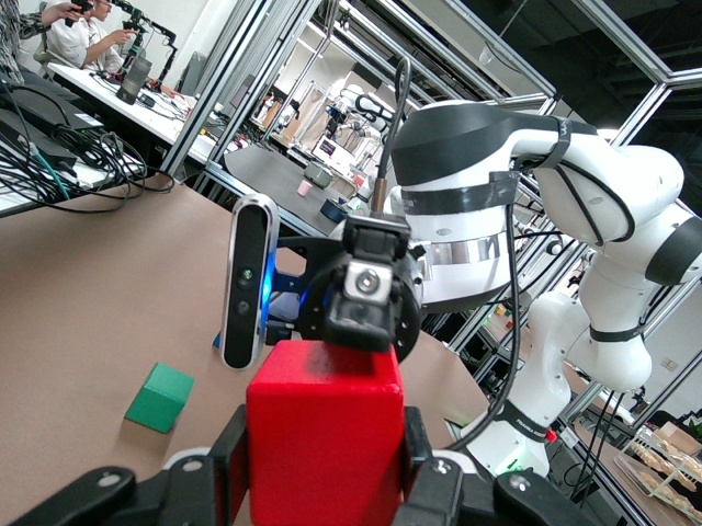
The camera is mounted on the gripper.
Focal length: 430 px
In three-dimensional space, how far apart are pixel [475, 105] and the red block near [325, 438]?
roughly 33.4 cm
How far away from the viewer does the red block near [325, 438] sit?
roughly 13.4 cm
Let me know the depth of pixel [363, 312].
roughly 14.1 cm
